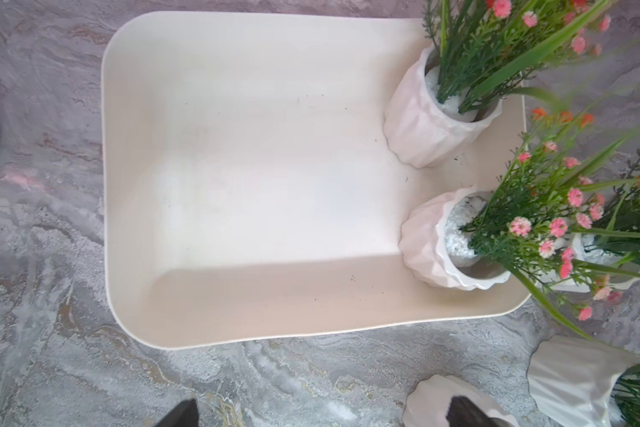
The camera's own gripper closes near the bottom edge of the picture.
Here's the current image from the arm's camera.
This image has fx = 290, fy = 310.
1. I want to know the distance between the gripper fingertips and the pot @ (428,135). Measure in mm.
245 mm
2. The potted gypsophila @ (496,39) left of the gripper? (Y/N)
N
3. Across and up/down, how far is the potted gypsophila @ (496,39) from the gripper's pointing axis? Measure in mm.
right 119 mm and up 121 mm
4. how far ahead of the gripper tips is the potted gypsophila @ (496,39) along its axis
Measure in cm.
17.6 cm
